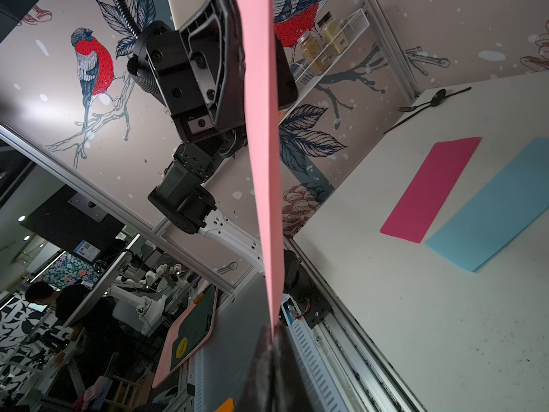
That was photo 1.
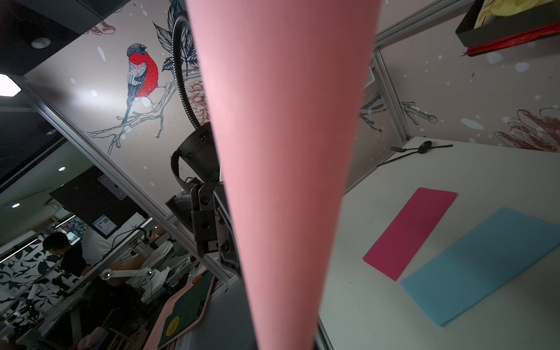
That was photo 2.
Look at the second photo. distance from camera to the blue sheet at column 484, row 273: 15.6 in
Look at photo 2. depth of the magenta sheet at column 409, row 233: 21.7 in
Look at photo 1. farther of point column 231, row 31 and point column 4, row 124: Point column 4, row 124
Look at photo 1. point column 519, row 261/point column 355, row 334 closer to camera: Point column 519, row 261
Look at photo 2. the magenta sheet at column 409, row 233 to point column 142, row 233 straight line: 40.0 in
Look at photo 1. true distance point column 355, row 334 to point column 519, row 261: 11.8 in
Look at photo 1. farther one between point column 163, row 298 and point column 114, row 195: Point column 163, row 298
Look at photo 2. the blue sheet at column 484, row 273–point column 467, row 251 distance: 2.0 in
